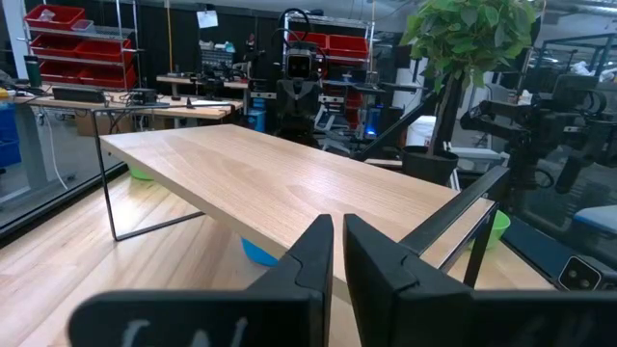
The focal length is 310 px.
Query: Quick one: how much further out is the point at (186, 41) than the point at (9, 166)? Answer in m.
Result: Just about 1.29 meters.
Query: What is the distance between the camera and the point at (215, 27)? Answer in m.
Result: It's roughly 3.58 meters from the lens.
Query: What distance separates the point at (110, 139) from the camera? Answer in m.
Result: I'd say 0.36 meters.
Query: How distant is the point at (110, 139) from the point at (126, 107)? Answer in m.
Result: roughly 1.54 meters
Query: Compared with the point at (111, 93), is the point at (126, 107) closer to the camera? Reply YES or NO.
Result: YES
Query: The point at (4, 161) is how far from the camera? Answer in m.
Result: That's 2.25 meters.
